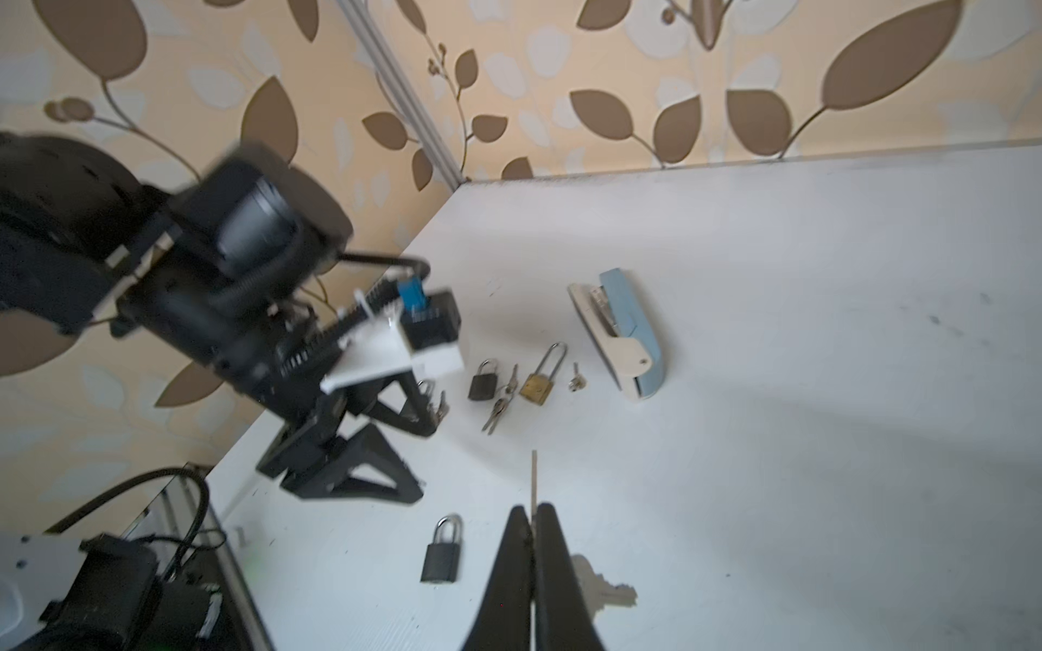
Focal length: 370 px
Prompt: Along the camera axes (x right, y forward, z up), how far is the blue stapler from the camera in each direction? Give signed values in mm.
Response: 84, 386, -1

